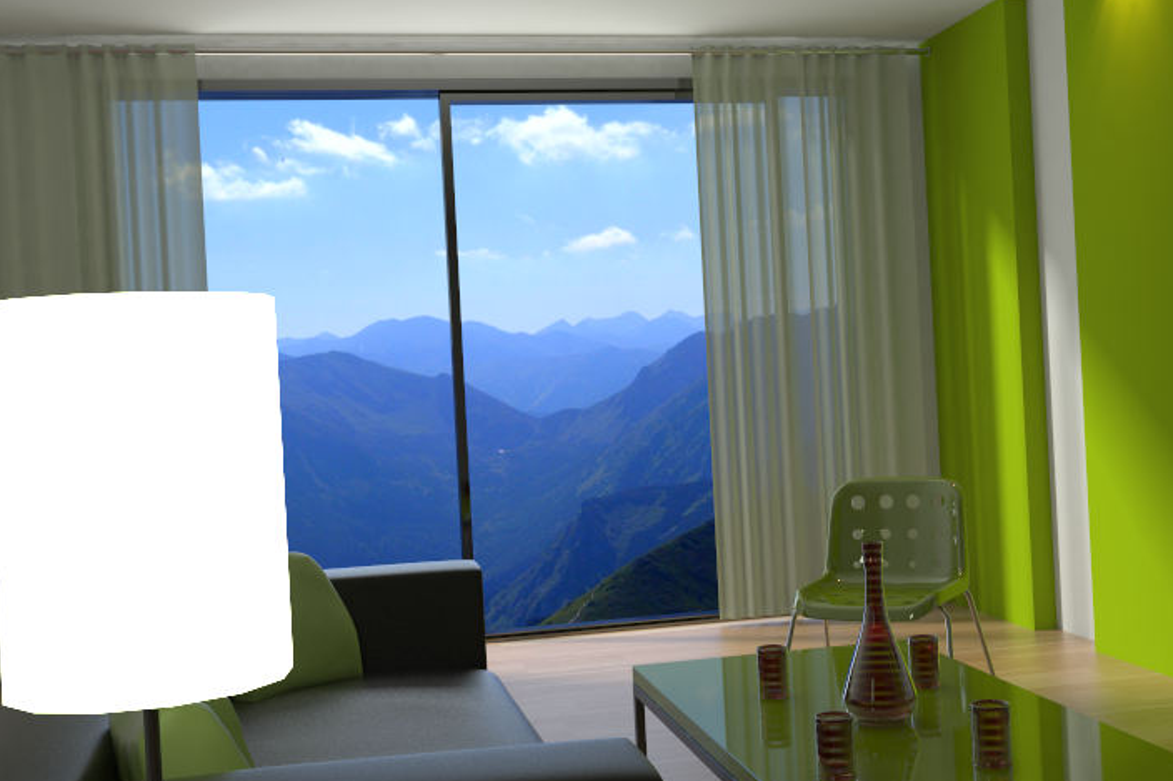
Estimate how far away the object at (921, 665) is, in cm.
361.3
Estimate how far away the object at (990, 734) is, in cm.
288.6
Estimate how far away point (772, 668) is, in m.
3.544
